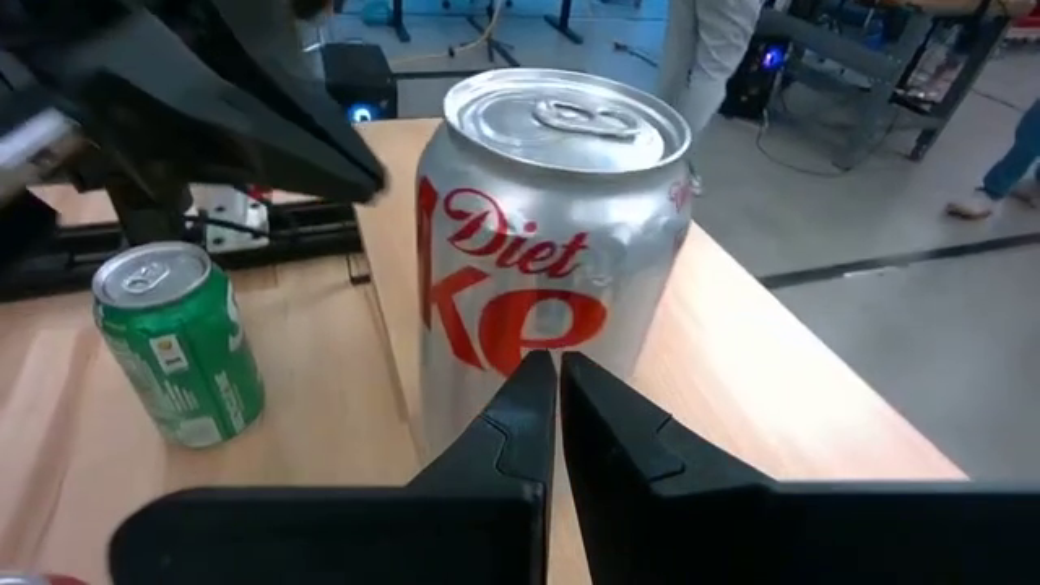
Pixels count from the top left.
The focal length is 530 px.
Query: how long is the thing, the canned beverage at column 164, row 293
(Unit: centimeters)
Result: I'd put the canned beverage at column 164, row 293 at 12.6 centimeters.
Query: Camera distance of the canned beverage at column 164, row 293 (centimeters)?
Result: It's about 26.9 centimeters away.
